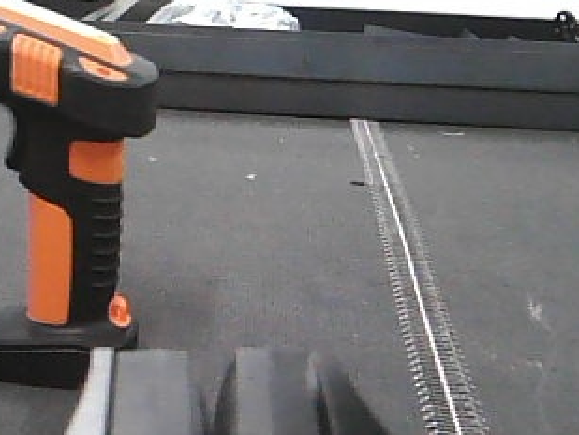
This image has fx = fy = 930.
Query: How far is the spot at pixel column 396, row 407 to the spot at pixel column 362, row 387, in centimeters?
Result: 2.2 cm
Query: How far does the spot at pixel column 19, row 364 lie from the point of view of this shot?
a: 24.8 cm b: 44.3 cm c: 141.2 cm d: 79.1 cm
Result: b: 44.3 cm
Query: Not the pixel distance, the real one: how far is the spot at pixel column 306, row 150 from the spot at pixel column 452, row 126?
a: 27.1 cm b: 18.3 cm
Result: b: 18.3 cm
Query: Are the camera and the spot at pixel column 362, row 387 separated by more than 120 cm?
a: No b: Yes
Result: a: No
